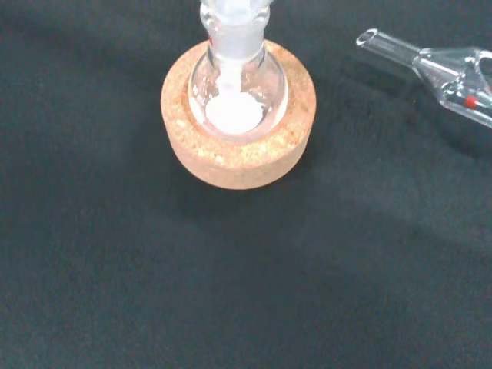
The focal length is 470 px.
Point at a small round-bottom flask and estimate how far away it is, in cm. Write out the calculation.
Position in the image: (238, 88)
Edge pixels: (194, 69), (284, 75)
Apparent size = √((284 - 194)² + (75 - 69)²) = 90 px
Actual size ≈ 4.5 cm
Depth = focal length × actual size / apparent size = 470 × 4.5 / 90 = 23.5 cm
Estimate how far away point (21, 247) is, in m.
0.233
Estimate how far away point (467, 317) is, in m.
0.229
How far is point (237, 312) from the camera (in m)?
0.225
